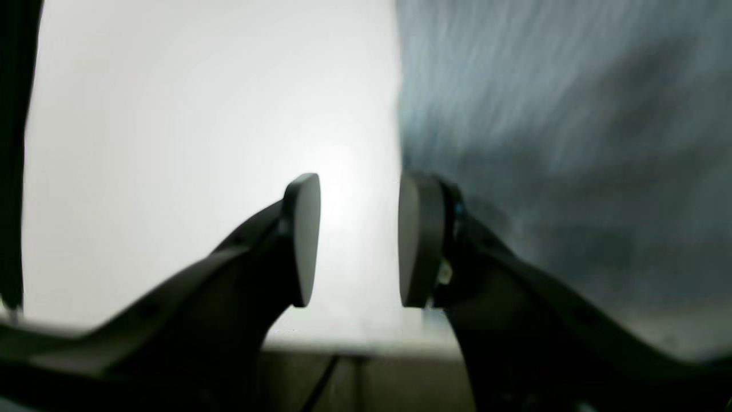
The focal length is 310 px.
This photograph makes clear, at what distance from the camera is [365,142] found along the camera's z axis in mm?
205

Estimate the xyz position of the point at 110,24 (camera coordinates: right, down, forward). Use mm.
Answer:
(-197, -139, 229)

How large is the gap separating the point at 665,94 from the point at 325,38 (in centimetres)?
19.7

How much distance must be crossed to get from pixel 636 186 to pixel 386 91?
0.153m

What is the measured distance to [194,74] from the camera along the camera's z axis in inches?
8.80

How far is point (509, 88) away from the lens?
0.180 metres

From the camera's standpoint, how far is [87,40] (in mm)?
234

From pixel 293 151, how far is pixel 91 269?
212mm

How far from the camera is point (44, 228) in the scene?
10.38 inches

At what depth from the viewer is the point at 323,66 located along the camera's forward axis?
0.666ft

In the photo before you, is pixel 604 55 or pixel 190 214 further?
pixel 190 214

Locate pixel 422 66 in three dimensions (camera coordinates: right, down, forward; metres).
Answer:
(0.031, -0.087, 0.189)

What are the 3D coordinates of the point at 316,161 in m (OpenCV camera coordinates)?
(-0.038, -0.033, 0.214)

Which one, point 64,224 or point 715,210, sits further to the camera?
point 64,224

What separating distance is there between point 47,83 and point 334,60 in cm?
24.2

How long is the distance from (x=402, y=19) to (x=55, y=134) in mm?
292

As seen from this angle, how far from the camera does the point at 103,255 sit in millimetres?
261

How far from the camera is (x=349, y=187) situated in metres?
0.212

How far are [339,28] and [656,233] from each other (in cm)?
22.1

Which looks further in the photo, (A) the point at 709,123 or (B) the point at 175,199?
(B) the point at 175,199

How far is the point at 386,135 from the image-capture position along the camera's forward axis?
20.1 cm
